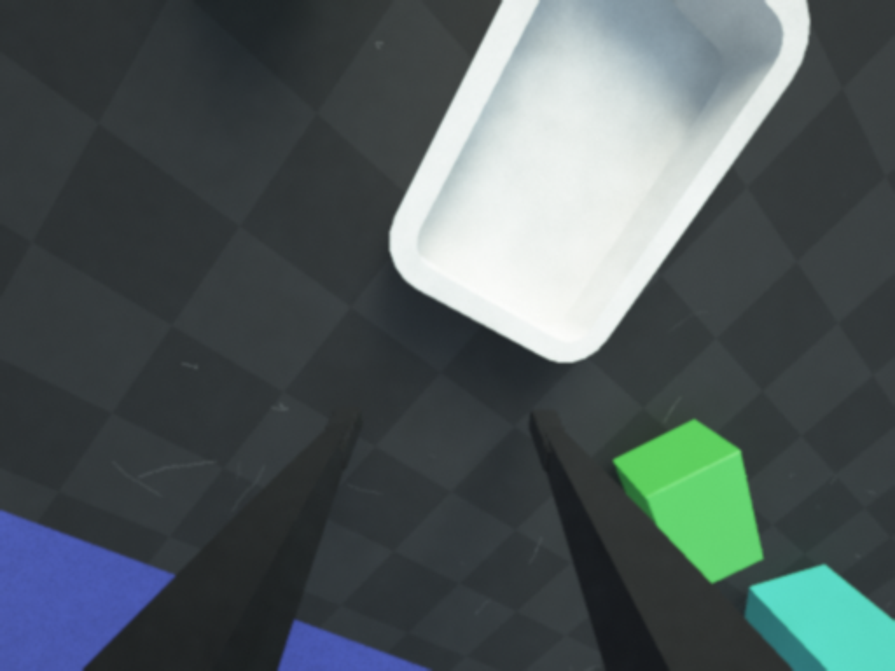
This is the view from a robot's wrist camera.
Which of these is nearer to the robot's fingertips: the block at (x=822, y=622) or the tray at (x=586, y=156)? tray
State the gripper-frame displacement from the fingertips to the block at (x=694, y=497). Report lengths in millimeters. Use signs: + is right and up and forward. +112, -42, +0
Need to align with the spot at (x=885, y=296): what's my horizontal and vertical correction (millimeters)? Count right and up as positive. +209, +39
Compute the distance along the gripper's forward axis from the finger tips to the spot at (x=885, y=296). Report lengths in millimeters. 43
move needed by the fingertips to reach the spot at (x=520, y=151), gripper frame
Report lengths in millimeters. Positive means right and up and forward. +26, +97, +19
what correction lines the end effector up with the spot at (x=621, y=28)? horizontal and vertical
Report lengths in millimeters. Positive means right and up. +57, +132
